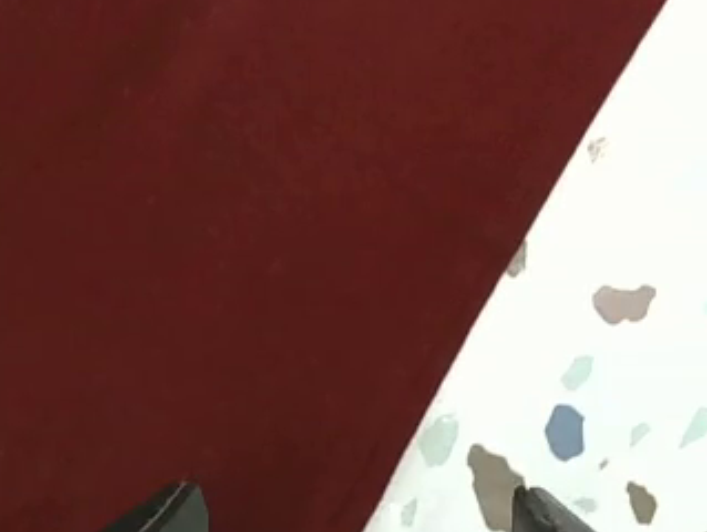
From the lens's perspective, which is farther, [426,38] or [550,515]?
[426,38]

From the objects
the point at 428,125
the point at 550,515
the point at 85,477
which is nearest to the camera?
the point at 550,515

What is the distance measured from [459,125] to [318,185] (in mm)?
43

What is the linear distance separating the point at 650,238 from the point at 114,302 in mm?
151

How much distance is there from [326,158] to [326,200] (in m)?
0.011

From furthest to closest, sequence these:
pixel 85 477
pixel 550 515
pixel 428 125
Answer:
pixel 428 125, pixel 85 477, pixel 550 515

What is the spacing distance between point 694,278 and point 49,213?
0.589ft

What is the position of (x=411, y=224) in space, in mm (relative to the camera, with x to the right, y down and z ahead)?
(16, -11, 239)

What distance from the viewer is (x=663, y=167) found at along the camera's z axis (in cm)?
25.1

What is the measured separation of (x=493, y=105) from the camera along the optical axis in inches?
9.62

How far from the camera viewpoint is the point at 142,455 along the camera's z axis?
0.224 meters

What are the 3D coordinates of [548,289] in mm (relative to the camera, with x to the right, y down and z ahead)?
(55, 7, 244)

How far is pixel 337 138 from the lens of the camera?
238mm

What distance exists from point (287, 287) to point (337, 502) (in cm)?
5.9

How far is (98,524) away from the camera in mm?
221

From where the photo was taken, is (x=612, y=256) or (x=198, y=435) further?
(x=612, y=256)

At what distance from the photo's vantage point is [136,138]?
0.756 feet

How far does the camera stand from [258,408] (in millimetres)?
229

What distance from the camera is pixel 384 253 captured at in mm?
237

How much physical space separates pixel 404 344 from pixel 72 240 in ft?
0.296

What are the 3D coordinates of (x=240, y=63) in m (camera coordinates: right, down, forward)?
(-0.029, -0.053, 0.236)

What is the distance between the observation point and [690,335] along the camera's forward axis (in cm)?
24.8
